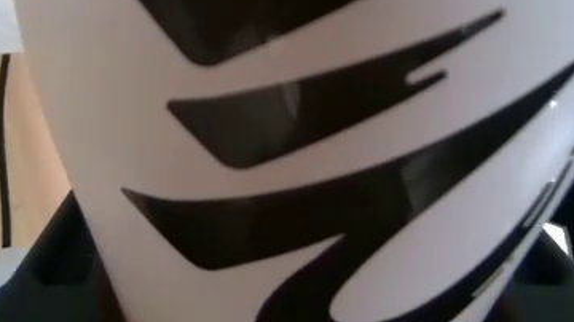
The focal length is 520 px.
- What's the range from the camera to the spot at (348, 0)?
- roughly 1.7in
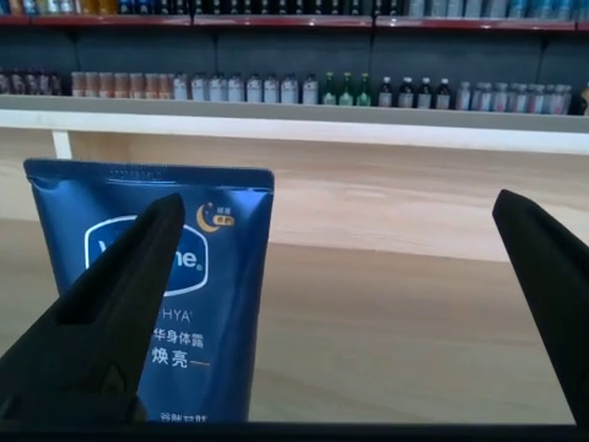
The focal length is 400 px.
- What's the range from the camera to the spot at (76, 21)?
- roughly 70.6in
